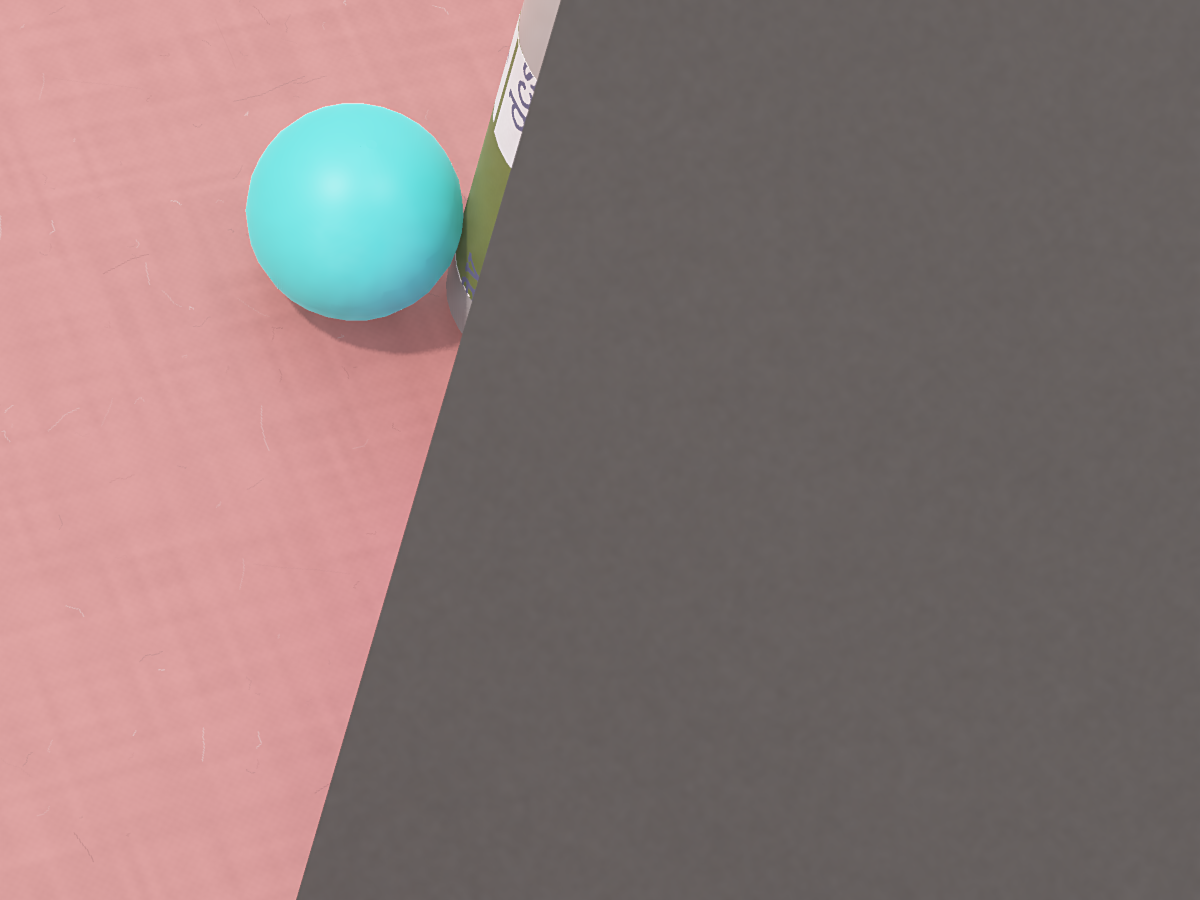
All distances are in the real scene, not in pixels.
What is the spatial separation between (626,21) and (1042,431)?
0.08 m

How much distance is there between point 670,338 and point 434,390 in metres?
0.48

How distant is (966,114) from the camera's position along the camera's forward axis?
18.24 inches

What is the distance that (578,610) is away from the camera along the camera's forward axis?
1.925ft

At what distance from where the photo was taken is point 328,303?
98.2 centimetres

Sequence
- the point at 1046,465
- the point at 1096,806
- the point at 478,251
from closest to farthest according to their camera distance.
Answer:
the point at 1046,465, the point at 1096,806, the point at 478,251

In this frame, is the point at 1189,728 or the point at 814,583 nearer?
the point at 1189,728

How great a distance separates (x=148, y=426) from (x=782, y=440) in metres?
0.47

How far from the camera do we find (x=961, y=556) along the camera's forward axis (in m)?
0.52

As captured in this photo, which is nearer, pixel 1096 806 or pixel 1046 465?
pixel 1046 465

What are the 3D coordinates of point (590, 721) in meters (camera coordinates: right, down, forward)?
(-0.002, 0.043, 0.604)

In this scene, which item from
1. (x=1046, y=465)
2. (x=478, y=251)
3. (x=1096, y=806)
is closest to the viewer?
(x=1046, y=465)

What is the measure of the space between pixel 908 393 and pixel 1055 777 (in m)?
0.06

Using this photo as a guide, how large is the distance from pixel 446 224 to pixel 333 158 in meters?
0.04

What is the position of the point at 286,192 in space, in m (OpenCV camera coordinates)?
(-0.080, -0.066, 0.972)

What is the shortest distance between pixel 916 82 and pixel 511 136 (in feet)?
1.60

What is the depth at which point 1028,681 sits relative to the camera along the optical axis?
0.52 meters

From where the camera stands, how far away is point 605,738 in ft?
1.98

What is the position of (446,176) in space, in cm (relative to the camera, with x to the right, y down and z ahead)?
(-4.0, -7.1, 98.3)

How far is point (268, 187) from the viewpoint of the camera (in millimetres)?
977

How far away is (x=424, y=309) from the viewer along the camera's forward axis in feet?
3.34

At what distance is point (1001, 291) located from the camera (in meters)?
0.48

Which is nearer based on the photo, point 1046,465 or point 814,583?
point 1046,465
